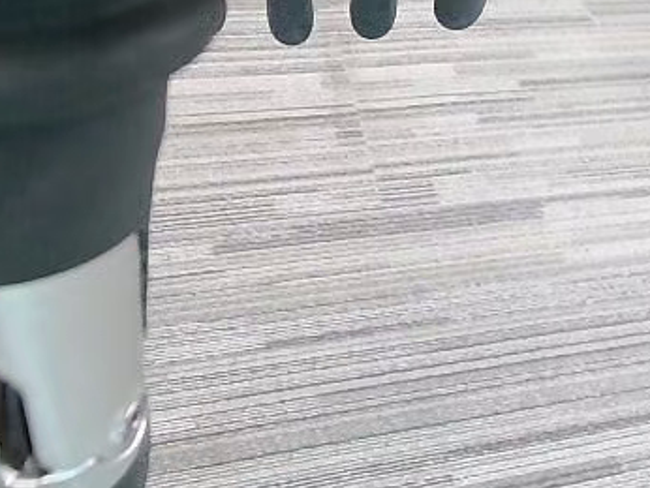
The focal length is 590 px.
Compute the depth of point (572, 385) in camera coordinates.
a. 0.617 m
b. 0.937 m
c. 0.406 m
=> a. 0.617 m
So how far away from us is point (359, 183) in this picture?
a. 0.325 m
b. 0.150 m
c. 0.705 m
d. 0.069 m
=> c. 0.705 m
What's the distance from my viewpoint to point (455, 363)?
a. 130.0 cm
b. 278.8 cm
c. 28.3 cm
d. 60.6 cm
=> d. 60.6 cm
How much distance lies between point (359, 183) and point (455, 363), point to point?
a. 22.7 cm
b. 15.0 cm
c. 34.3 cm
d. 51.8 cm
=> a. 22.7 cm
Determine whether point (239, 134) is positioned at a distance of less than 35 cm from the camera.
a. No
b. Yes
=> a. No
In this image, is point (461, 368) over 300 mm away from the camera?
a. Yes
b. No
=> a. Yes
